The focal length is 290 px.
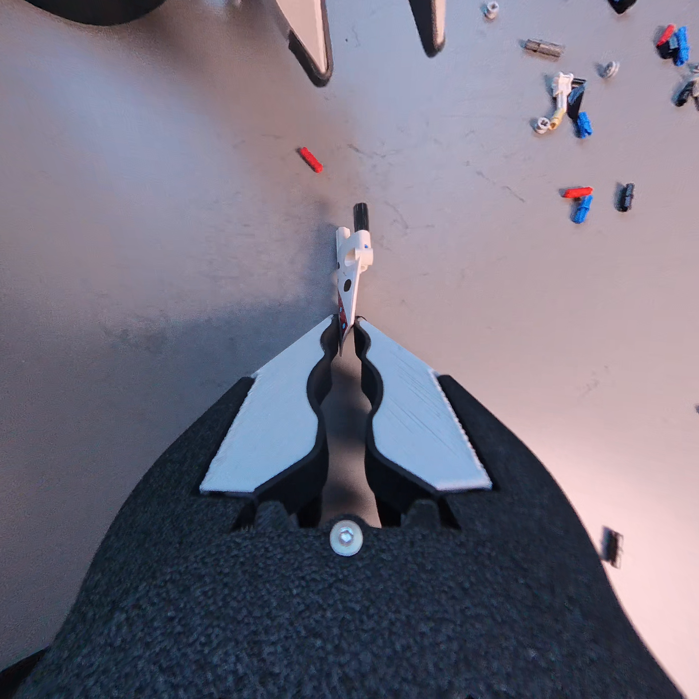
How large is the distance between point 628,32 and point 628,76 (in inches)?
1.30

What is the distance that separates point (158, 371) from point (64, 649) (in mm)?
120

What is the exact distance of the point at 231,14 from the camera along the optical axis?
0.17 metres

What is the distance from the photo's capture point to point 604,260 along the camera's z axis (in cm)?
17.0

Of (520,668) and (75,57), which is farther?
(75,57)

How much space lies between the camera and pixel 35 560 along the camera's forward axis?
0.429ft

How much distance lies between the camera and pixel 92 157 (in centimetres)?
15.7

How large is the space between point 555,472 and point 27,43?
36.8 centimetres

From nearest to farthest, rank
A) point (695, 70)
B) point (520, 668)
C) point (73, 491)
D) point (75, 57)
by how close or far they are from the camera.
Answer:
point (520, 668)
point (73, 491)
point (75, 57)
point (695, 70)

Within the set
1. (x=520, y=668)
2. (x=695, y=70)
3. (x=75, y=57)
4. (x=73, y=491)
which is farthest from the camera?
(x=695, y=70)

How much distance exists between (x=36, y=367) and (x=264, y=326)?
0.359 ft

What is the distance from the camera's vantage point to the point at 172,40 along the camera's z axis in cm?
16.9

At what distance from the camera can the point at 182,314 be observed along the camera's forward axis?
5.91 inches

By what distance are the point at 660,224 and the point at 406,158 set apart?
0.16 metres

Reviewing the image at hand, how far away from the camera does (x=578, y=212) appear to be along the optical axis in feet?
0.56

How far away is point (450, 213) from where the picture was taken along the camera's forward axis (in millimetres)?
168

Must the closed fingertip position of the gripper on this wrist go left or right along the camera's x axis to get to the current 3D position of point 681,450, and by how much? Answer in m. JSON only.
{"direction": "right", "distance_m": 0.179}

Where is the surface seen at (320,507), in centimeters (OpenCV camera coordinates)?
(-1.4, 7.7, 14.2)

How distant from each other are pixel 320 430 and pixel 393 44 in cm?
23.4

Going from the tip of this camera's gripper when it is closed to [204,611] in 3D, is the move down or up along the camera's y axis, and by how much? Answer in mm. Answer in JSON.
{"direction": "down", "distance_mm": 53}

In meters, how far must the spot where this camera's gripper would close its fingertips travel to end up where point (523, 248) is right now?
0.11

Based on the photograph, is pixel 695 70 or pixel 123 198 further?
pixel 695 70

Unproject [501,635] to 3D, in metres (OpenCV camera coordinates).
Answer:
(0.022, 0.040, 0.041)

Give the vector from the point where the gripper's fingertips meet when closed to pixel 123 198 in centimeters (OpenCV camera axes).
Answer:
(-12.0, -6.6, 0.3)

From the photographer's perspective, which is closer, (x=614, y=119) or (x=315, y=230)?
(x=315, y=230)

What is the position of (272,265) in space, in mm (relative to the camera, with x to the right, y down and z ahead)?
(-41, -45, 157)

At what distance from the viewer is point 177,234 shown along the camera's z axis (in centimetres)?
15.5
